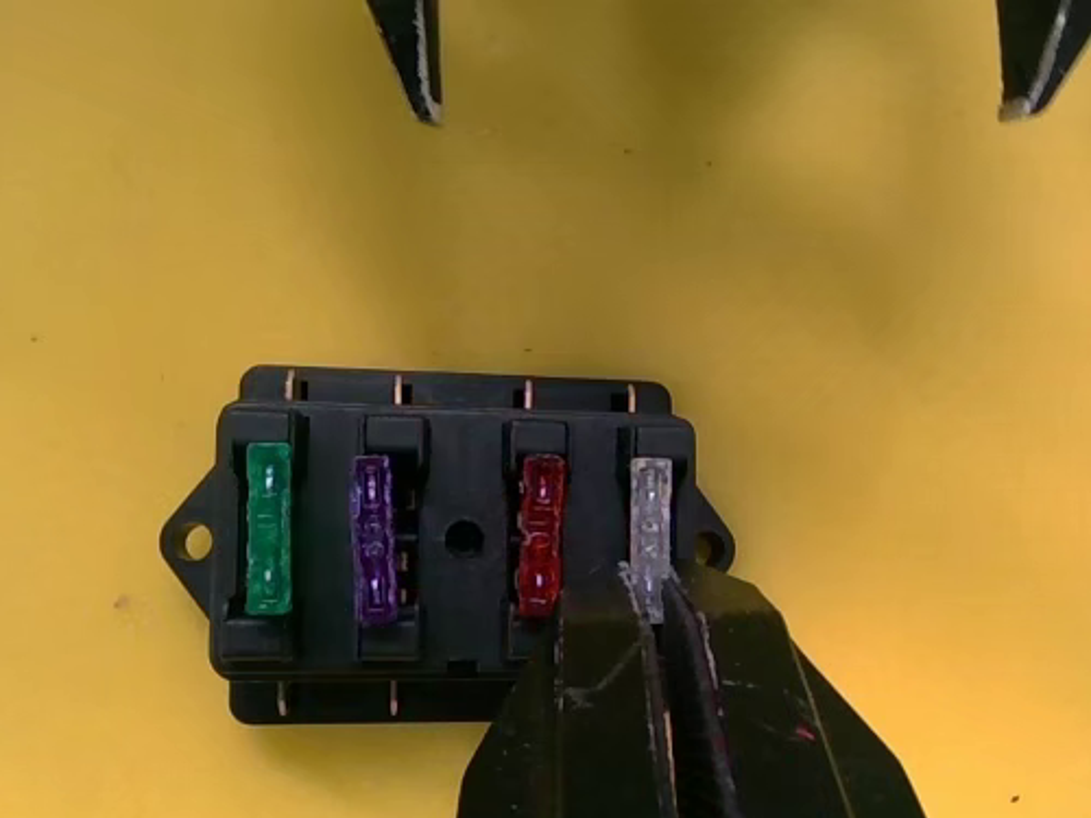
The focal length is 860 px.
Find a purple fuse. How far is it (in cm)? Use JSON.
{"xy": [369, 489], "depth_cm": 10.7}
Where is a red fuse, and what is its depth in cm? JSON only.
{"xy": [544, 470], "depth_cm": 11.0}
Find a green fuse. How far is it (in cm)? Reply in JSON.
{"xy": [269, 459], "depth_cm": 10.5}
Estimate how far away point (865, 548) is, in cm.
13.6
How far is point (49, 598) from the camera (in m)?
0.122
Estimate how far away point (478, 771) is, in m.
0.067
